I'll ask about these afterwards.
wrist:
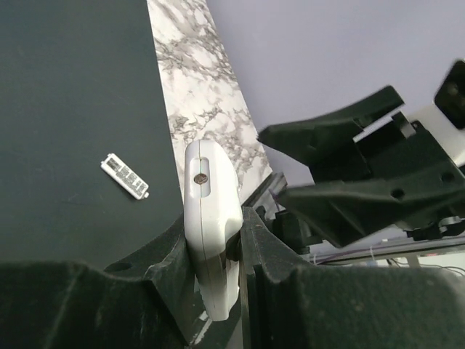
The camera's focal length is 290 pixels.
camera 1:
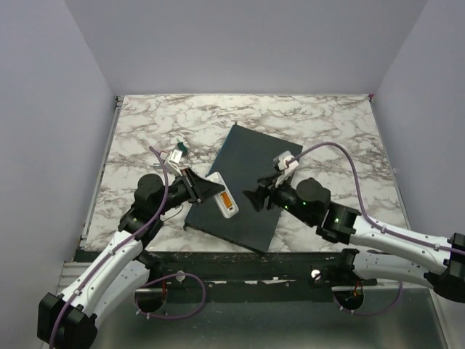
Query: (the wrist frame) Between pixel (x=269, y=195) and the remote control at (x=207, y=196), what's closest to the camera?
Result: the remote control at (x=207, y=196)
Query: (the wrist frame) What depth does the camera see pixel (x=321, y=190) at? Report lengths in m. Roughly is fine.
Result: 0.19 metres
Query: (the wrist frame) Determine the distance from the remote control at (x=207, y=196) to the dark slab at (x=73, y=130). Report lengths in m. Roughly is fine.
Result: 0.24 metres
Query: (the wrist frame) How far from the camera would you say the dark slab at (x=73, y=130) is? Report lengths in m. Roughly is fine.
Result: 0.28 metres
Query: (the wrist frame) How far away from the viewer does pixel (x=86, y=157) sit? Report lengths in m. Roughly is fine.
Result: 0.29 metres
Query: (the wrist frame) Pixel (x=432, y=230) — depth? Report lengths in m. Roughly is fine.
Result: 0.31 metres
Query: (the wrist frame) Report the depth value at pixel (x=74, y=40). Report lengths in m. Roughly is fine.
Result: 0.31 metres
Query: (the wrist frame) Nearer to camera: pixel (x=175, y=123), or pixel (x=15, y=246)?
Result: pixel (x=15, y=246)
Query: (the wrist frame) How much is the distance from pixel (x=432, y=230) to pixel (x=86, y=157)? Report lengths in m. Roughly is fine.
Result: 0.38 metres
